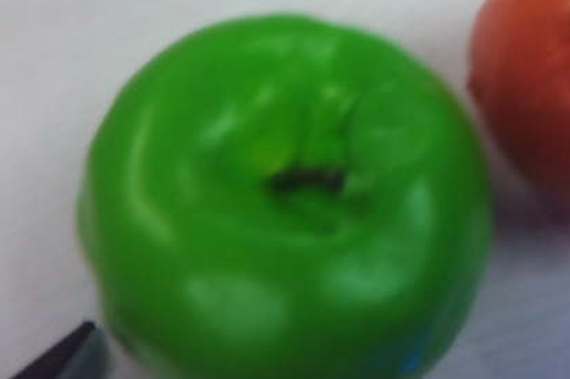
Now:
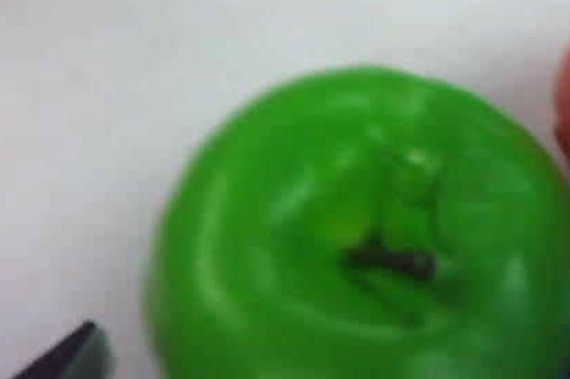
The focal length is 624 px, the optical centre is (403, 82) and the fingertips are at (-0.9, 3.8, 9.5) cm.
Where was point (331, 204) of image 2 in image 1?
[253, 134]
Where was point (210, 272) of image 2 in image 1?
[137, 188]
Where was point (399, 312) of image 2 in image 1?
[315, 223]
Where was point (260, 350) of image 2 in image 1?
[184, 255]
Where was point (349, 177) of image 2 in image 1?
[271, 110]
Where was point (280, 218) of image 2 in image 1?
[206, 146]
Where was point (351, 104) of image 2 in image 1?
[270, 45]
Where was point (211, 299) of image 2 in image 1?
[138, 212]
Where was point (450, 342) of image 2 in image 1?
[360, 247]
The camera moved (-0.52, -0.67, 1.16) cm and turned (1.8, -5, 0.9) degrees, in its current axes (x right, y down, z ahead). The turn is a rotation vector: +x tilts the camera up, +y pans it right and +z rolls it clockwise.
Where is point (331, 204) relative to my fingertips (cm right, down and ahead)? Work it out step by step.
In image 1: (253, 134)
Lens distortion: small
Corrected for the turn = (253, 134) rotated by (-1.8, 5, -0.9) degrees = (310, 155)
Disparity in y = 155 - 204 = -49 px
Pixels from centre = 155 - 82 = 73 px
Depth = (focal length × move down - pixels from centre × move ahead) / disparity = (624 × (-0.67) - 73 × 1.16) / (-49) = (-418.08 - 84.68) / (-49) = -502.76 / (-49) = 10.3 cm
Right of the camera = (x - centre x) × depth / focal length = (331 - 403) × 10.3 / 624 = -1.2 cm
Down from the camera = (y - centre y) × depth / focal length = (204 - 82) × 10.3 / 624 = 2.0 cm
Offset = (right, down, depth) - fingertips = (-1.2, 2.0, 10.3) - (-0.9, 3.8, 9.5) = (-0.3, -1.8, 0.8) cm
Between the fingers? no
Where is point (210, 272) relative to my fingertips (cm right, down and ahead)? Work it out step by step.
In image 1: (137, 188)
Lens distortion: small
Corrected for the turn = (137, 188) rotated by (-1.8, 5, -0.9) degrees = (200, 208)
Disparity in y = 208 - 272 = -64 px
Pixels from centre = 208 - 82 = 126 px
Depth = (focal length × move down - pixels from centre × move ahead) / disparity = (624 × (-0.67) - 126 × 1.16) / (-64) = (-418.08 - 146.16) / (-64) = -564.24 / (-64) = 8.8 cm
Right of the camera = (x - centre x) × depth / focal length = (210 - 403) × 8.8 / 624 = -2.7 cm
Down from the camera = (y - centre y) × depth / focal length = (272 - 82) × 8.8 / 624 = 2.7 cm
Offset = (right, down, depth) - fingertips = (-2.7, 2.7, 8.8) - (-0.9, 3.8, 9.5) = (-1.8, -1.1, -0.7) cm
Between the fingers? maybe
